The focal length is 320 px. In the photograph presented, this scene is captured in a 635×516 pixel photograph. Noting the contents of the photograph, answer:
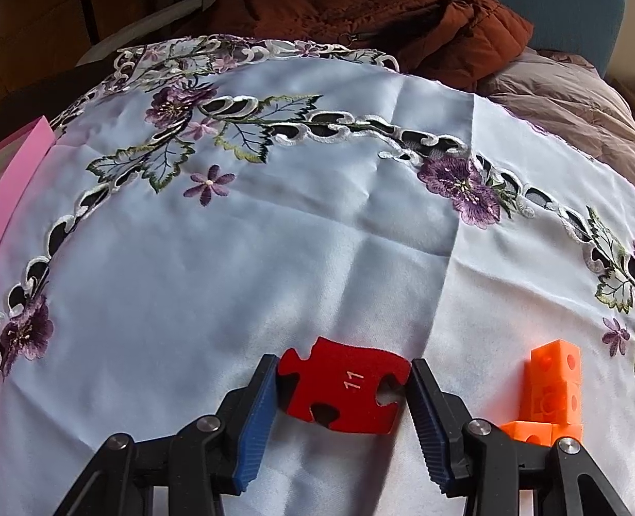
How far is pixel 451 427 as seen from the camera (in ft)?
0.229

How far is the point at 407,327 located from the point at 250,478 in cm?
9.0

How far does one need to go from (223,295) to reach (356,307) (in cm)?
5.8

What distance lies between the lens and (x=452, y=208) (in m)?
0.169

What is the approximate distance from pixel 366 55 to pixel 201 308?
0.310 meters

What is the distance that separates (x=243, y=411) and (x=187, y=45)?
13.92 inches

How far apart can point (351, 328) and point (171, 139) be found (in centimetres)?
17.2

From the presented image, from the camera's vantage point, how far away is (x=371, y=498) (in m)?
0.091

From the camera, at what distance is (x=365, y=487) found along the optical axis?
94 millimetres

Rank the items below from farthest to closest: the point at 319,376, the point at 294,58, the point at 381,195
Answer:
the point at 294,58 → the point at 381,195 → the point at 319,376

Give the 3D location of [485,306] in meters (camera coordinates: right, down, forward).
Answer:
(0.082, 0.023, 0.137)

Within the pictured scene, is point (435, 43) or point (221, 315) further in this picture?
point (435, 43)

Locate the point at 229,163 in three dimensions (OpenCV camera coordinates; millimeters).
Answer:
(-52, -56, 177)

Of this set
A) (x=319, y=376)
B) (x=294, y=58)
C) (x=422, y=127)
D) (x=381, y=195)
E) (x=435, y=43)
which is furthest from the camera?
(x=435, y=43)

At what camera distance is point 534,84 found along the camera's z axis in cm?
34.3

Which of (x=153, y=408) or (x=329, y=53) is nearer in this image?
(x=153, y=408)

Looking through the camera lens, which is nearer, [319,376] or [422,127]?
[319,376]

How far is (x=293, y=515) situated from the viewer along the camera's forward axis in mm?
87

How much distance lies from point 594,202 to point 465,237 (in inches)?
6.34

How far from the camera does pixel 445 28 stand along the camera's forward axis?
0.357 m

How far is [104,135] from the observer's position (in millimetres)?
199

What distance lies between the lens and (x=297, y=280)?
0.460 feet

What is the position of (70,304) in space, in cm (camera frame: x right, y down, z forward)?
(-12.7, 2.0, 12.4)
